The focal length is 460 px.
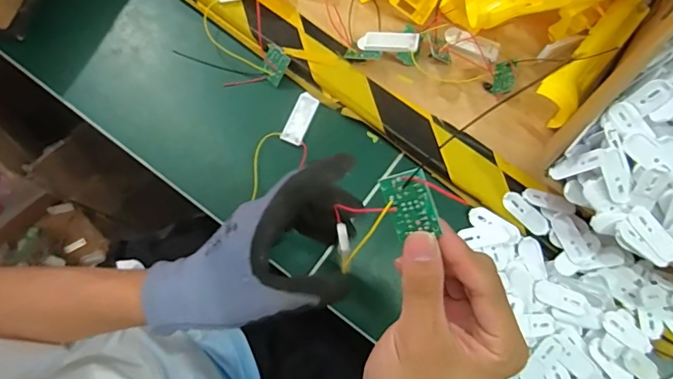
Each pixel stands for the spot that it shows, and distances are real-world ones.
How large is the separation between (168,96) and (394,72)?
0.23 meters

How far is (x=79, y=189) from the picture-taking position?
71.8 cm

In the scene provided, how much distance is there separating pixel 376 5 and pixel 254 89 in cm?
15.5

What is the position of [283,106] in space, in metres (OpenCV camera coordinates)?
(-0.052, -0.082, 0.456)

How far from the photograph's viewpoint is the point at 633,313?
0.42 m

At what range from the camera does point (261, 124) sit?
451mm

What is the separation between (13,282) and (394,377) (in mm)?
311

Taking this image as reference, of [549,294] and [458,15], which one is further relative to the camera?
[458,15]

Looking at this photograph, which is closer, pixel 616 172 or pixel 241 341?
pixel 616 172

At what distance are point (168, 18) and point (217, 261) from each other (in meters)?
0.29

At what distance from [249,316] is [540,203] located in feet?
0.95

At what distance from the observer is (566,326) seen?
1.373 feet

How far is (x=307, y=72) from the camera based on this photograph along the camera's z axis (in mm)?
460

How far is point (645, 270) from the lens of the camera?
0.43 m

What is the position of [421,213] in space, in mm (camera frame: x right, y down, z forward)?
(43, 12, 231)

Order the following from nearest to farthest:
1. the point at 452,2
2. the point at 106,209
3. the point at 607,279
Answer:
the point at 607,279 < the point at 452,2 < the point at 106,209

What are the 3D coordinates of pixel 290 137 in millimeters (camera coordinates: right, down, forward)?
(-45, -51, 450)

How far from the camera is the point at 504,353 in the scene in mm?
239

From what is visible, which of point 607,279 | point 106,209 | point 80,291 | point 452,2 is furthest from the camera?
point 106,209

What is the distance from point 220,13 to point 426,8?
20.9 centimetres

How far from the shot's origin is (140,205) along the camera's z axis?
2.996ft

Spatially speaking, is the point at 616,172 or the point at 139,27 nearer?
the point at 616,172

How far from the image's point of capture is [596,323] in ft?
1.37
